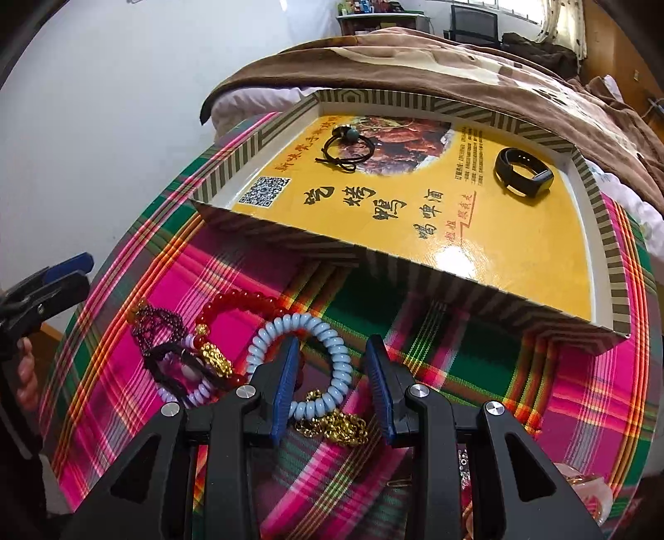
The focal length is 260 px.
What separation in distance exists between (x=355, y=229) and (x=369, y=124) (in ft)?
0.543

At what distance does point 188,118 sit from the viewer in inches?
39.47

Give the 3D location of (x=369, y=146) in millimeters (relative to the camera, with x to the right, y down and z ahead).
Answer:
(37, -126, 218)

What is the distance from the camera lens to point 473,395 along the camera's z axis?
0.106m

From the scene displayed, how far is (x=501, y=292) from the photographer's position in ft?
0.318

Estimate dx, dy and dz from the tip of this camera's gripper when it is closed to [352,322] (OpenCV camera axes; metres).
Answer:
(0.012, -0.013, 0.011)

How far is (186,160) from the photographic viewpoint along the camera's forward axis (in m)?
1.130

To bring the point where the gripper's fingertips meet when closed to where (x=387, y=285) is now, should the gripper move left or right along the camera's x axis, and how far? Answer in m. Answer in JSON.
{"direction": "right", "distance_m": 0.032}

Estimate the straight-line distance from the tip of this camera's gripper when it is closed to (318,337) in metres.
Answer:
0.009

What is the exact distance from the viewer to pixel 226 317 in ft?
0.511

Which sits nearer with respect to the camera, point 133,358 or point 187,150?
point 133,358

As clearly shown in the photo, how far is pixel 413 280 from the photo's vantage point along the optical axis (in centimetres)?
12.7

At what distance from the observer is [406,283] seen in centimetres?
13.5

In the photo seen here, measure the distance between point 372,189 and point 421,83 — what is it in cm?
45.6

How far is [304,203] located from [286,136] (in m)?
0.121

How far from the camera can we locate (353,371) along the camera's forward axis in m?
0.126

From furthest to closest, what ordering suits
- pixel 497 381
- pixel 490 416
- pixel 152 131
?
pixel 152 131 → pixel 497 381 → pixel 490 416

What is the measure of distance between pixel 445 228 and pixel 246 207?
159 mm

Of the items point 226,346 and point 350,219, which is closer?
point 226,346

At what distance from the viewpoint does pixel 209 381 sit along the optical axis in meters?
0.126

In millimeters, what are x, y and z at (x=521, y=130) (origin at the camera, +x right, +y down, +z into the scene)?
(209, -163, 185)

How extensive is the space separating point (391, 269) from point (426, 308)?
0.107 ft

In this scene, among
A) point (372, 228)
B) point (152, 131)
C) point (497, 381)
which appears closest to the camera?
point (497, 381)

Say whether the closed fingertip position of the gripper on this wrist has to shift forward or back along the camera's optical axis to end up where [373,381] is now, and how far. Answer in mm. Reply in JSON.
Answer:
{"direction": "back", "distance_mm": 32}

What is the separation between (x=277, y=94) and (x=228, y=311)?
1.837 feet

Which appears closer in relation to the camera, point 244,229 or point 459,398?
point 459,398

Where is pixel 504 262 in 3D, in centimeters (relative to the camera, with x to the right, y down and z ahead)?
(11.2, -1.1, 13.7)
